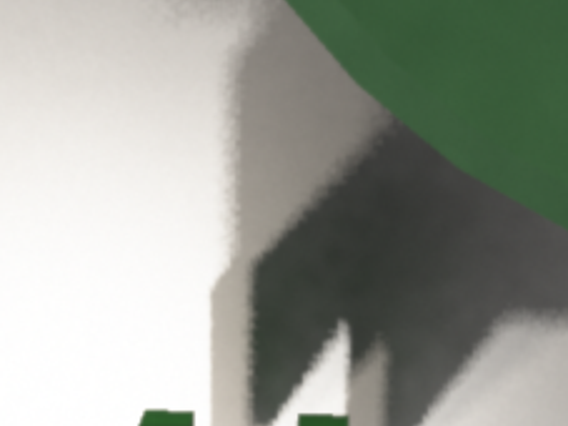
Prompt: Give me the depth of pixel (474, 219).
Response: roughly 12.2 cm

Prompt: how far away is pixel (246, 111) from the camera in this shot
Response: roughly 12.2 cm

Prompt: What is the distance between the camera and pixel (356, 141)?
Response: roughly 12.2 cm

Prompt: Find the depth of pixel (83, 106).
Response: roughly 12.4 cm

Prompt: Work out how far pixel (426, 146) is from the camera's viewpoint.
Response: roughly 12.1 cm

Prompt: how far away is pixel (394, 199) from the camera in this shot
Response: roughly 12.3 cm

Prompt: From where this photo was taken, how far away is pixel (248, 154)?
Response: roughly 12.3 cm

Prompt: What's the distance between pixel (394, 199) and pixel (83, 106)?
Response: roughly 3.4 cm

